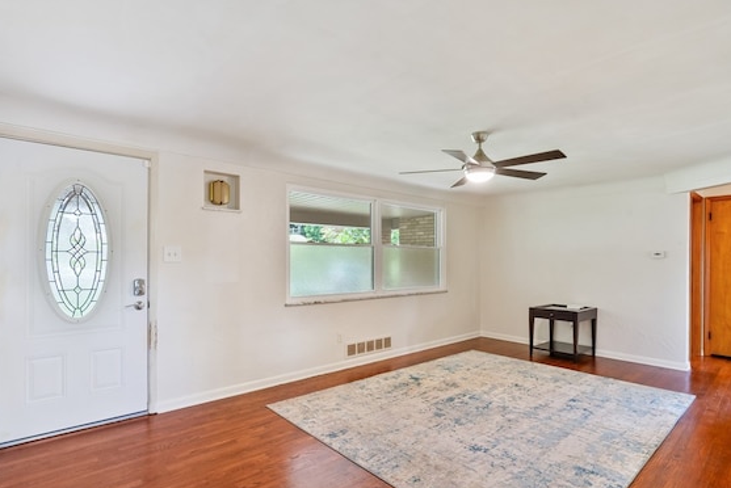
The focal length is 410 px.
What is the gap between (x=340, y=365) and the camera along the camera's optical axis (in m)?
4.82

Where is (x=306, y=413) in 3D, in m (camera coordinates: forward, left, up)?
(3.40, 0.49, -1.43)

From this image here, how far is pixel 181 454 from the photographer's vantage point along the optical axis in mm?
2723

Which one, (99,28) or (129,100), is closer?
(99,28)

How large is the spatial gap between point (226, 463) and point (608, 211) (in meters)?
5.36

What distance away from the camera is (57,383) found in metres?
3.01

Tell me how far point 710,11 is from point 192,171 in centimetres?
363

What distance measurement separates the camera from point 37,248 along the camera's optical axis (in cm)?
296

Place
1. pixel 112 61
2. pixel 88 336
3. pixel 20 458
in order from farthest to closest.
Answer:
pixel 88 336
pixel 20 458
pixel 112 61

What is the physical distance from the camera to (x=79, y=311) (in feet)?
10.2

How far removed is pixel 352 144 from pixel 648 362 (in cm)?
452

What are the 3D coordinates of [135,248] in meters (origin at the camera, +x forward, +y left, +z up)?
(3.39, 1.88, -0.04)

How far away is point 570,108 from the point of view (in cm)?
285

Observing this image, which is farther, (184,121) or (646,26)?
(184,121)

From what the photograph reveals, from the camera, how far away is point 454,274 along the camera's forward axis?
21.0ft

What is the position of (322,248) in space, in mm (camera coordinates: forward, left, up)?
(4804, 503, -60)

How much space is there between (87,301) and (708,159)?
5828 mm

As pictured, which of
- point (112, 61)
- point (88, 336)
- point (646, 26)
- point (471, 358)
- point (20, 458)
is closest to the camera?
point (646, 26)

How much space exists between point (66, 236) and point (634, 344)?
6.20m

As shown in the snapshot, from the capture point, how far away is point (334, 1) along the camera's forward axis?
1.73m

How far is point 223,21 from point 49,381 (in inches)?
111

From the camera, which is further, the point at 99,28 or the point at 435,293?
the point at 435,293

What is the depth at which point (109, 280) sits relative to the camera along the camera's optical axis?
3.25m
